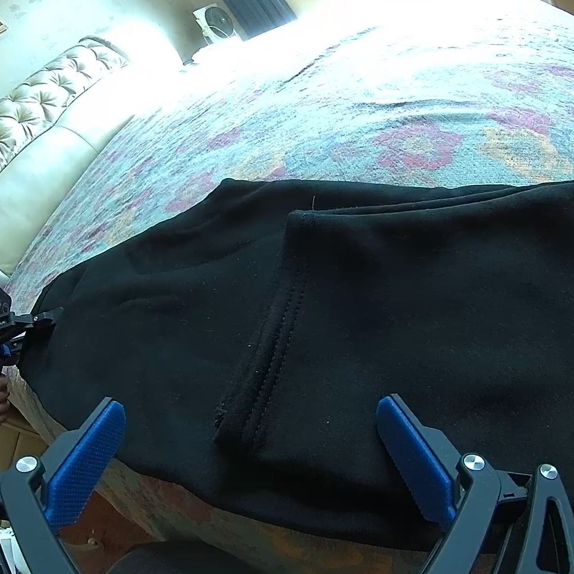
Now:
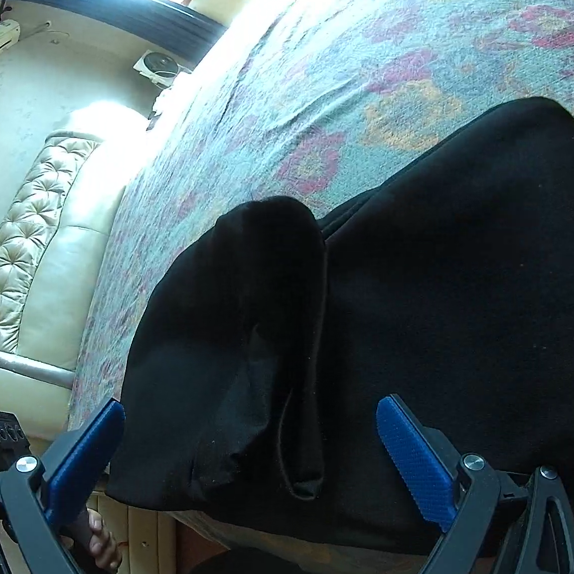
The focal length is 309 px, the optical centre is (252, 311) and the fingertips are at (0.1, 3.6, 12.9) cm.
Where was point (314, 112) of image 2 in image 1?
[425, 108]
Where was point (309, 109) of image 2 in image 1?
[419, 103]
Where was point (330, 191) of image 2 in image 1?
[442, 175]
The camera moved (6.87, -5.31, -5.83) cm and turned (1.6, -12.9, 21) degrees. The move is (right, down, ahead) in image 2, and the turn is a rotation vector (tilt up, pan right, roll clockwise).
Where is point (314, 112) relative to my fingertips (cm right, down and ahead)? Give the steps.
Match in image 1: (425, 108)
Lens distortion: too large to triangulate
Depth by eye ≈ 23.9 cm
Right of the camera ≈ 5.8 cm
Down from the camera ≈ -18.4 cm
From the fingertips = (right, down, depth) - fingertips = (5.8, -18.4, 23.9) - (0.1, 3.6, 12.9) = (5.7, -22.0, 11.0) cm
Would closing now pinch that exact spot? no
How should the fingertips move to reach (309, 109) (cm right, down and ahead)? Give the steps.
Match in image 1: (419, 103)
Lens distortion: too large to triangulate
Depth by eye ≈ 24.6 cm
Right of the camera ≈ 5.5 cm
Down from the camera ≈ -19.3 cm
From the fingertips = (right, down, depth) - fingertips = (5.5, -19.3, 24.6) - (0.1, 3.6, 12.9) = (5.4, -22.9, 11.7) cm
Would closing now pinch that exact spot? no
